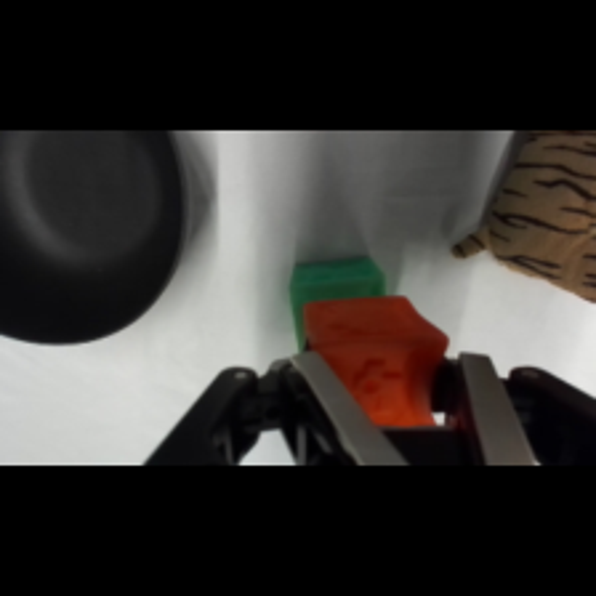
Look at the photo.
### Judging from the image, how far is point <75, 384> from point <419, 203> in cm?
31.4

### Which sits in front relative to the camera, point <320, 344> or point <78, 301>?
point <320, 344>

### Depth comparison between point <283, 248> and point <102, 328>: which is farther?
point <283, 248>

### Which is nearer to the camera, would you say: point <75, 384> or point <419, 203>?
point <419, 203>

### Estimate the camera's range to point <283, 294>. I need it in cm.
24.5

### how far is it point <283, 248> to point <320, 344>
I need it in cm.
12.2

